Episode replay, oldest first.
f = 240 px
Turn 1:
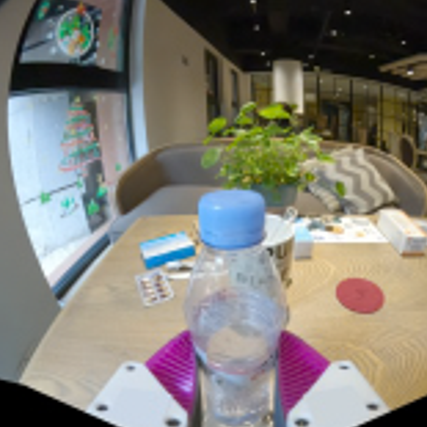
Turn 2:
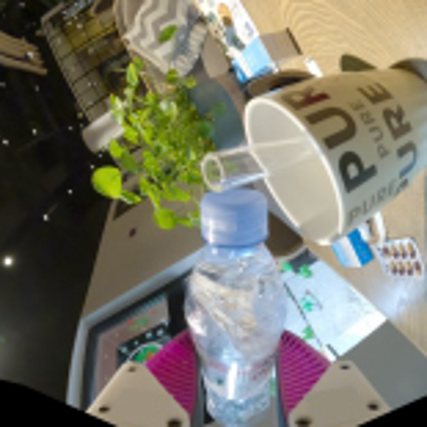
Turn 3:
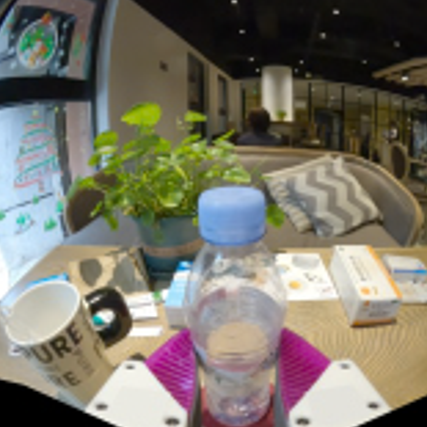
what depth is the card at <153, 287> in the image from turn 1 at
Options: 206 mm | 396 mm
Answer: 396 mm
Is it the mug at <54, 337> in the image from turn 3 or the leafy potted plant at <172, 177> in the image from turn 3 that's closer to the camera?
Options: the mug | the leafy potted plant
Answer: the mug
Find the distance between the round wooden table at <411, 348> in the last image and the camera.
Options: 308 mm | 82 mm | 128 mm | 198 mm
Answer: 198 mm
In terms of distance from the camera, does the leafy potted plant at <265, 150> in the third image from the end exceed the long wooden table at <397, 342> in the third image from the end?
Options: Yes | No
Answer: Yes
